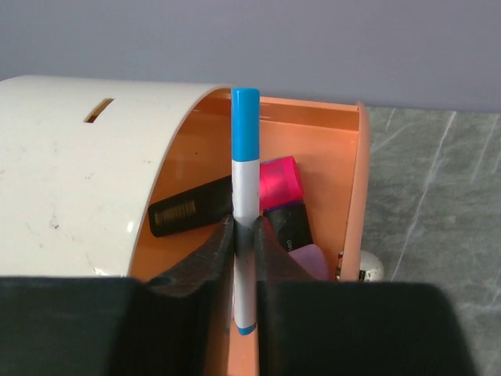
the blue-capped pen at (x=245, y=149) breadth (cm) = 1.1
larger camera distance the blue-capped pen at (x=245, y=149) or the orange drawer at (x=344, y=180) = orange drawer
